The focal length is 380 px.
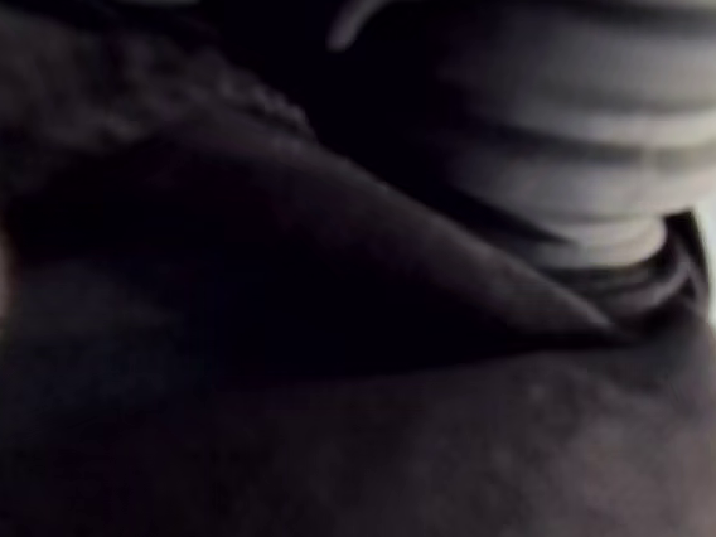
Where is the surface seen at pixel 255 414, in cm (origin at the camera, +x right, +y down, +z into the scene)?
(-2.3, 3.2, 8.3)

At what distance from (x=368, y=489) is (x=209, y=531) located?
3.0 centimetres

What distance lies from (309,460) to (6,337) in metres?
0.070

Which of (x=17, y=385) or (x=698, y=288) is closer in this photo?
(x=17, y=385)

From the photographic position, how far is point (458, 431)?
0.085 m

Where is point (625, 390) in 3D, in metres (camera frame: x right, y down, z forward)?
(0.066, 0.030, 0.094)

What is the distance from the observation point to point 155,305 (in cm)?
9.4

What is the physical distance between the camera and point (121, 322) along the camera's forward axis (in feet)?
0.296

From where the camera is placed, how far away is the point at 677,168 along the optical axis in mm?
116

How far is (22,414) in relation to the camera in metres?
0.074

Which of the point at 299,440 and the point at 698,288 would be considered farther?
the point at 698,288

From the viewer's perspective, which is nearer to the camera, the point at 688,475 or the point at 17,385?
the point at 17,385

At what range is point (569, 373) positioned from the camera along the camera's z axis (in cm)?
10.0

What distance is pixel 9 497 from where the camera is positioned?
61 millimetres

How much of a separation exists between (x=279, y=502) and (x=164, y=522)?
0.066 ft

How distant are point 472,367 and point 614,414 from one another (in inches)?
1.45

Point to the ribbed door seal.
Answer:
(572, 125)

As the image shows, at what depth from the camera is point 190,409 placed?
0.270 feet
